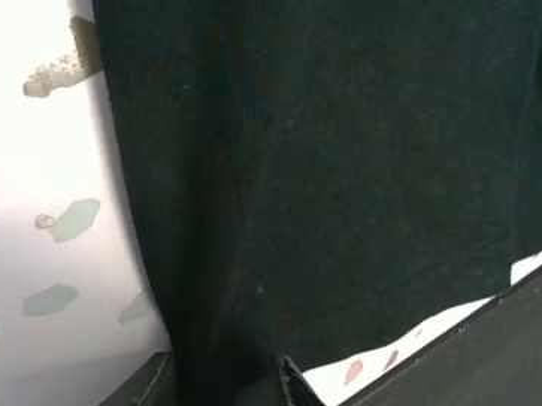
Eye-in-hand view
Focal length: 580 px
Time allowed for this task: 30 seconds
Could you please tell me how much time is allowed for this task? The time allowed for this task is 30 seconds.
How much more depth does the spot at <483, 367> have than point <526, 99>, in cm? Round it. 7 cm
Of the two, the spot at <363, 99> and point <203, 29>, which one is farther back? The spot at <363, 99>
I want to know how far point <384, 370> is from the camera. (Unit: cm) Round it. 22 cm
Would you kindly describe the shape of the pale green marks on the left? Irregular, roughly oval patches
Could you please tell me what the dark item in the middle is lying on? A white surface with coloured patches
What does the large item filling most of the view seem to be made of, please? Fabric
